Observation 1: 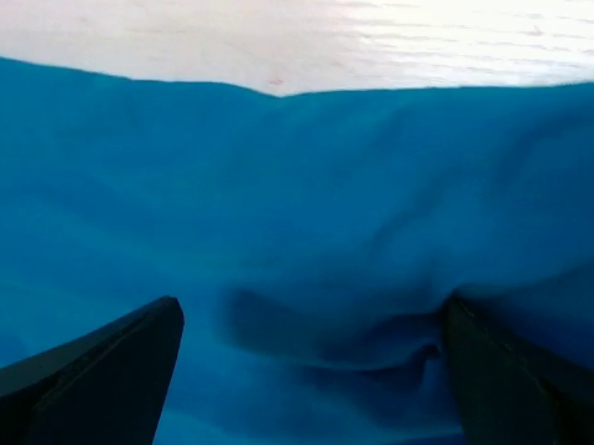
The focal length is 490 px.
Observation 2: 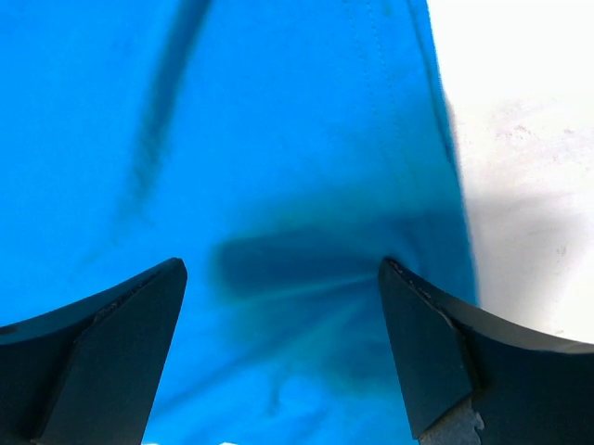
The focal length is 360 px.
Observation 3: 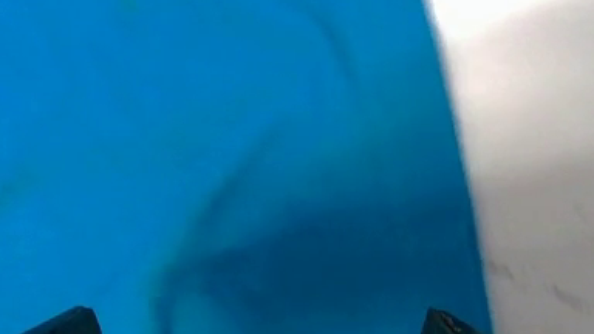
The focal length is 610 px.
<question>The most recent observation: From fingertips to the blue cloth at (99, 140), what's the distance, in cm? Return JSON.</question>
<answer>{"result_cm": 7.3}</answer>
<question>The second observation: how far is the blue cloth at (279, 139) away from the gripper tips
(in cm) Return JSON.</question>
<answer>{"result_cm": 5.2}</answer>
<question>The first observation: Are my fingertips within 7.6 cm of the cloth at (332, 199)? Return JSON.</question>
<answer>{"result": true}</answer>
